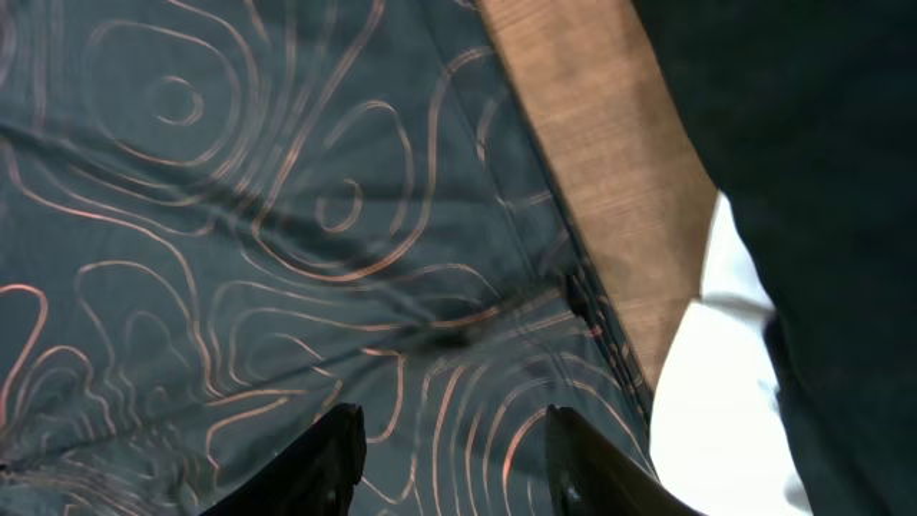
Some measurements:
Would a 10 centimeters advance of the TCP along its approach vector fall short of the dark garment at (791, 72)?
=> no
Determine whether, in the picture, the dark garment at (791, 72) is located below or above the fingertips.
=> In the picture, the dark garment at (791, 72) is above the fingertips.
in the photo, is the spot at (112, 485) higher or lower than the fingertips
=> In the photo, the spot at (112, 485) appears lower than the fingertips.
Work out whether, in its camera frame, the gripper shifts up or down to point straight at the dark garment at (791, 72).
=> It's up.
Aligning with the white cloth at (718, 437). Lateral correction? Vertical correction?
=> Just 9.1 centimeters right and 5.2 centimeters down.
